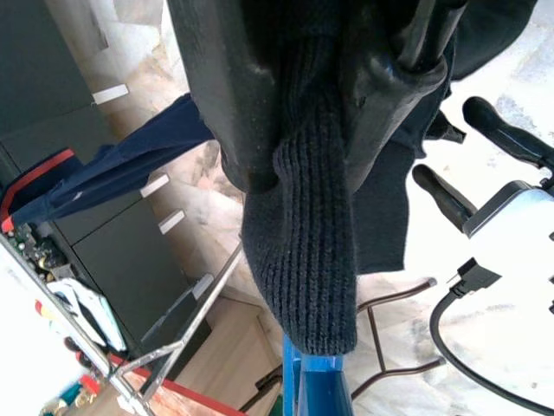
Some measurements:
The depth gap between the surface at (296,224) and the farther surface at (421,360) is one hundred twenty-seven centimetres.
